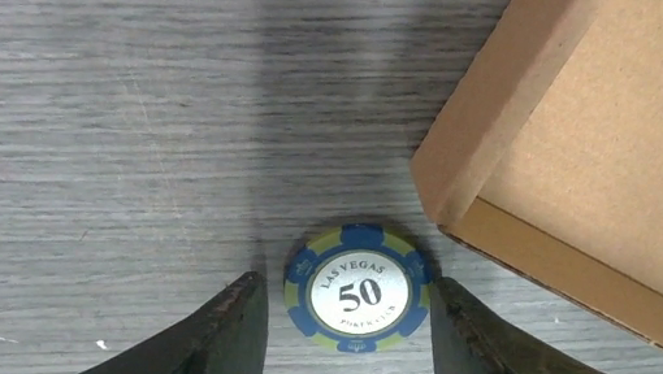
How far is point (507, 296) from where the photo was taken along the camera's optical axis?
152 mm

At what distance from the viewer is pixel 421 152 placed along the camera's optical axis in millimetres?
127

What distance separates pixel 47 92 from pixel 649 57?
13.6 centimetres

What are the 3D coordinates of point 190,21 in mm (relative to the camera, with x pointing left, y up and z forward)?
(30, 35, 123)

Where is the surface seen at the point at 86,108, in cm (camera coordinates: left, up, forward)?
(5.6, 1.8, 13.1)

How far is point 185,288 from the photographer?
151 mm

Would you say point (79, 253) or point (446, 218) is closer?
point (446, 218)

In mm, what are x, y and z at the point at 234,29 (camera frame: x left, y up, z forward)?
(21, 34, 124)

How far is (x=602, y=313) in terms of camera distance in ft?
0.387

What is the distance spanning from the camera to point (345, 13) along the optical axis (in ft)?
0.402

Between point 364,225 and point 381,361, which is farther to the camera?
point 381,361

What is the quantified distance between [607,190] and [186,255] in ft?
0.357

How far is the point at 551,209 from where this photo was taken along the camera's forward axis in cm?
14.0

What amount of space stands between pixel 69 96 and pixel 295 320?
77mm

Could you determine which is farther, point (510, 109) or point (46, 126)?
point (46, 126)

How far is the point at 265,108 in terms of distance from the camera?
13.1cm

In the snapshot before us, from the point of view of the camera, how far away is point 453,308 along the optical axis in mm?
112

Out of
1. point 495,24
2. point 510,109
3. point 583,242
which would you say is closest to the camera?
point 510,109

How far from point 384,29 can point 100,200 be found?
8.0 cm

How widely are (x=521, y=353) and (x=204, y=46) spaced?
0.295ft

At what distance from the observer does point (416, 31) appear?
0.124 m

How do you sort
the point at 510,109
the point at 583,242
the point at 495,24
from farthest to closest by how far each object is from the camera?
the point at 583,242
the point at 495,24
the point at 510,109

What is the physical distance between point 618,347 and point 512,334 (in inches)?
3.34
